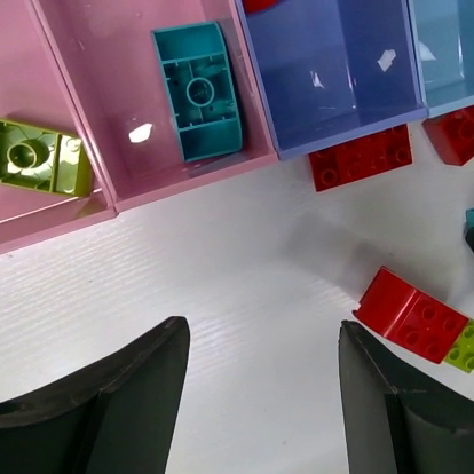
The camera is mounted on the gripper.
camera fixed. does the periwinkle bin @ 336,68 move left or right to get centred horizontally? Left
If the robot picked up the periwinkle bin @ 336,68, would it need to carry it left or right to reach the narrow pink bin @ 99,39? Left
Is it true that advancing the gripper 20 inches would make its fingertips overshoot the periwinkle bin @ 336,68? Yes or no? Yes
